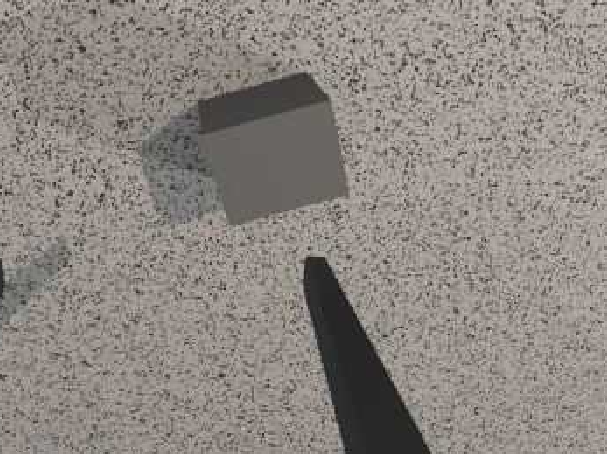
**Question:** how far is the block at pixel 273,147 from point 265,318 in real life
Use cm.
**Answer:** It's about 11.5 centimeters.

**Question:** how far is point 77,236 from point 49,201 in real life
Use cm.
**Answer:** It's about 2.1 centimeters.

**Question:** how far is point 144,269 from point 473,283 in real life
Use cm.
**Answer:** It's about 16.2 centimeters.

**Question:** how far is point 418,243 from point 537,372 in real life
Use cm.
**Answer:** It's about 11.5 centimeters.

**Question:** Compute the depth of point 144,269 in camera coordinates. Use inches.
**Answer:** Point 144,269 sits about 10.5 inches away.

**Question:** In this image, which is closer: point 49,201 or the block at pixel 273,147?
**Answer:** The block at pixel 273,147, it seems.

